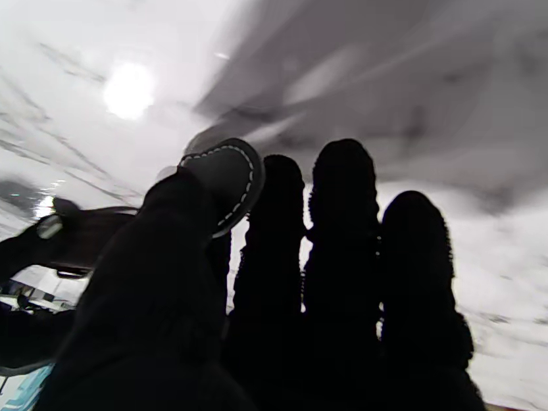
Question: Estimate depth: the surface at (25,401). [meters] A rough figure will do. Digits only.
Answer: 2.15

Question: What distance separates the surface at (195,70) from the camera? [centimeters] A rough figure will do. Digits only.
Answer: 10

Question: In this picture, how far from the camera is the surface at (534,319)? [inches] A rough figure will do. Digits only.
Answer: 7

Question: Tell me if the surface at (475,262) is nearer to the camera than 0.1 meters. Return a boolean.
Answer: False

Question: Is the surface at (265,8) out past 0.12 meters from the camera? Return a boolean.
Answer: False

